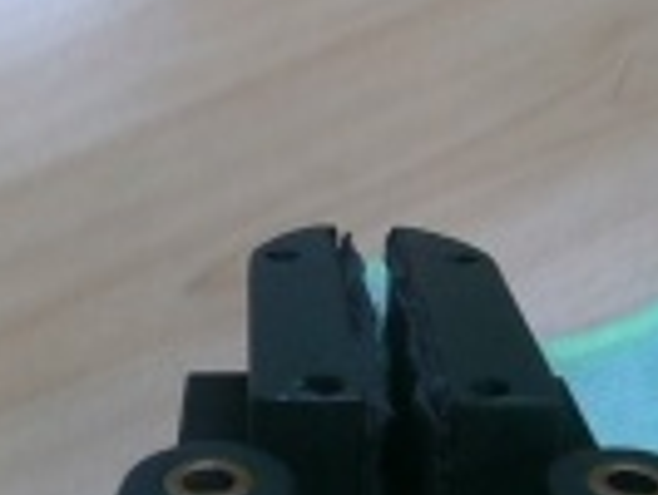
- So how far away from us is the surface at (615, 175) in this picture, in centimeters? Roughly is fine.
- 27 cm
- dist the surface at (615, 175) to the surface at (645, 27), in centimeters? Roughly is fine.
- 5 cm
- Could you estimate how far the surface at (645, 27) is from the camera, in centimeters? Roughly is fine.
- 30 cm
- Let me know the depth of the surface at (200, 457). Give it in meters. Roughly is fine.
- 0.08 m
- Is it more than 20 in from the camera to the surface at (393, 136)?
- no
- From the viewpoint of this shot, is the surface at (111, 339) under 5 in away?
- no
